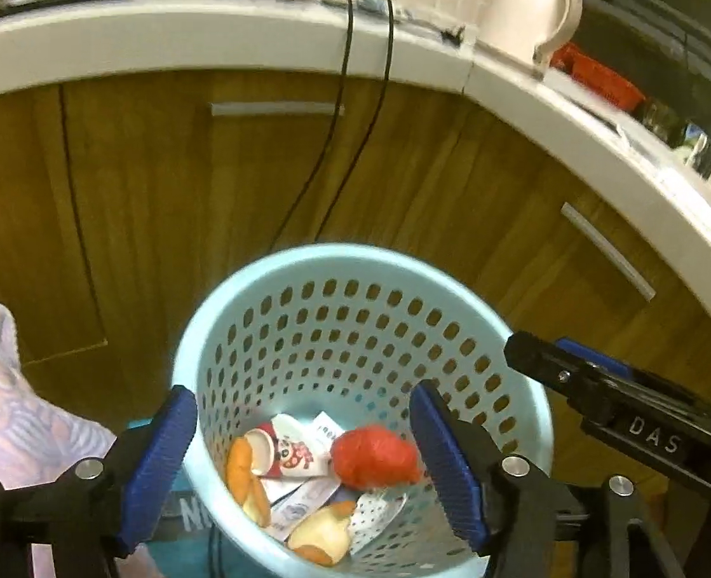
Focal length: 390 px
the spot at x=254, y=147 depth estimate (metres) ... 0.362
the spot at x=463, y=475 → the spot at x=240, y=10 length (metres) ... 0.325
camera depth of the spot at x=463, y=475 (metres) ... 0.079
